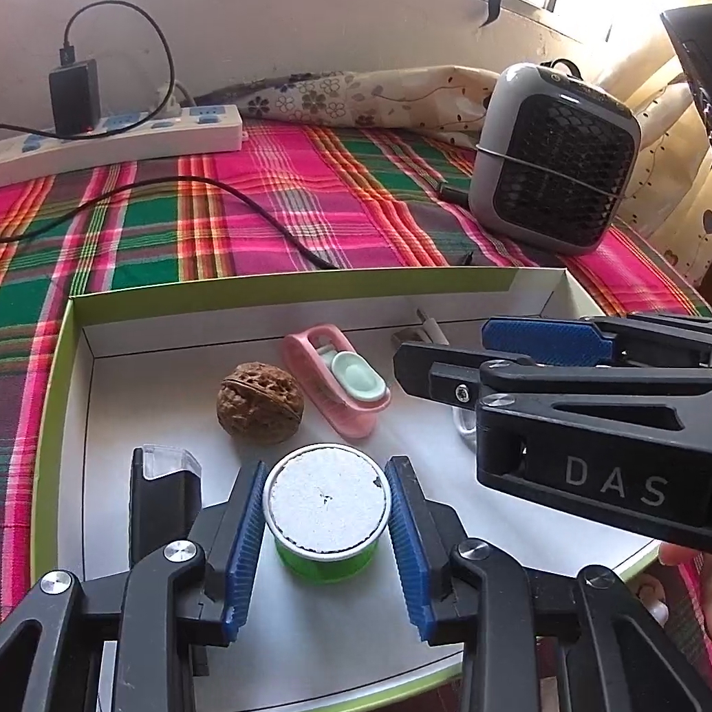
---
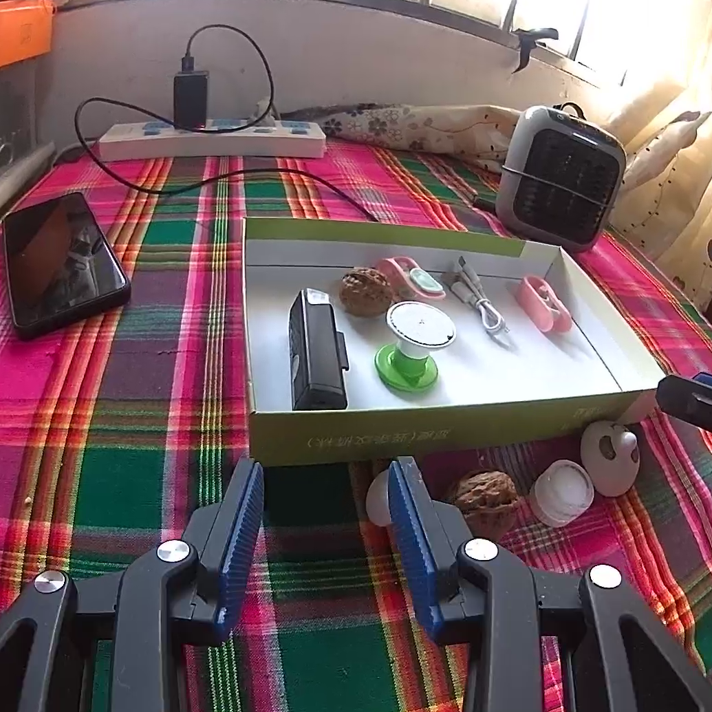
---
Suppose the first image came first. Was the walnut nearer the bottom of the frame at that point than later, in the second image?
yes
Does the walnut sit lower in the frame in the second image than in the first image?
no
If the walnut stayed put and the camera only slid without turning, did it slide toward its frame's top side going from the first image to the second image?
no
